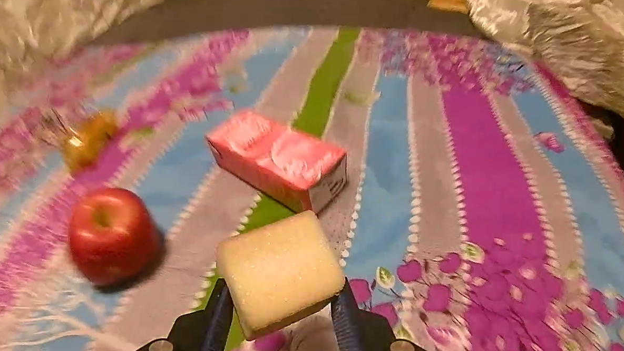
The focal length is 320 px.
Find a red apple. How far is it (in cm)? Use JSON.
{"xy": [111, 235], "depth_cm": 20.8}
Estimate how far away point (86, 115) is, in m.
0.456
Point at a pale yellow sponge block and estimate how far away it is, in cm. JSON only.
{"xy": [279, 272], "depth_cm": 11.2}
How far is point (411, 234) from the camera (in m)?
0.228
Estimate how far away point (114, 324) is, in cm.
20.6
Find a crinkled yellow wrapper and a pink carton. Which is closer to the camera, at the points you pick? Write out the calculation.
Crinkled yellow wrapper: pixel (89, 140), depth ≈ 34.9 cm
Pink carton: pixel (279, 159), depth ≈ 26.3 cm
Compare the depths: 26.3 < 34.9
Closer: pink carton
